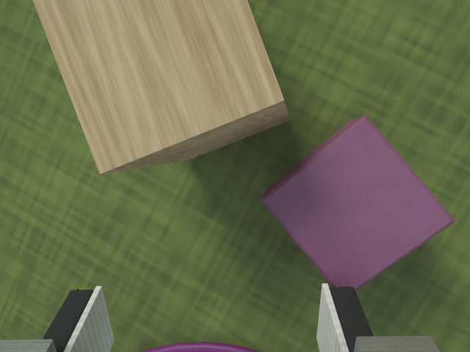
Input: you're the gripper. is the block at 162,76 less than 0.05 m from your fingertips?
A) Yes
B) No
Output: B
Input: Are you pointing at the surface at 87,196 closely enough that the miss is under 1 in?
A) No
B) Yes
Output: A
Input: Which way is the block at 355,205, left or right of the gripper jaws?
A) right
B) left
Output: A
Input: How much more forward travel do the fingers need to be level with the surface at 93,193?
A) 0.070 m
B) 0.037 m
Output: A
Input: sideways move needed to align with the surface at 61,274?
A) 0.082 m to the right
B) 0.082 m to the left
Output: B
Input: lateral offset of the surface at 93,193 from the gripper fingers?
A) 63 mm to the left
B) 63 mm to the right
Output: A
